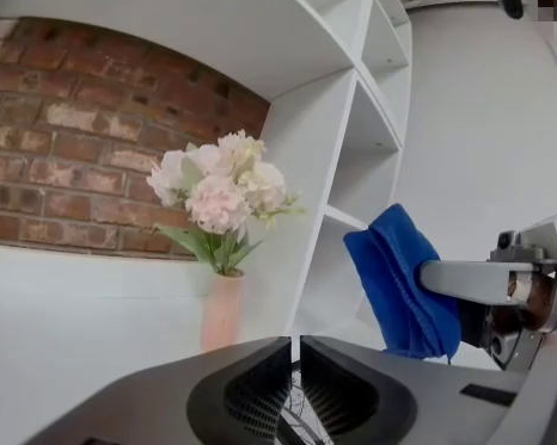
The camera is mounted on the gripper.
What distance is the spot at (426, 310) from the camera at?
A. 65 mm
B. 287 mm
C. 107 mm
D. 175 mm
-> C
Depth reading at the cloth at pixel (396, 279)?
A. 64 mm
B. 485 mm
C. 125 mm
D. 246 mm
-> C
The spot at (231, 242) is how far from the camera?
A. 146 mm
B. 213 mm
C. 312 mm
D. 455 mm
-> B
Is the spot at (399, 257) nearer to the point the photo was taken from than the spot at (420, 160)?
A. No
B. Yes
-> B
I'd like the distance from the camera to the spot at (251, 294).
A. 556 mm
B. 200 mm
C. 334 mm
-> C
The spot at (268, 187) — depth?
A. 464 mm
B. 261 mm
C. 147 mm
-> C
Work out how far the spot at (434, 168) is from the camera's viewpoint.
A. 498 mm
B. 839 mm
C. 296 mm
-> A
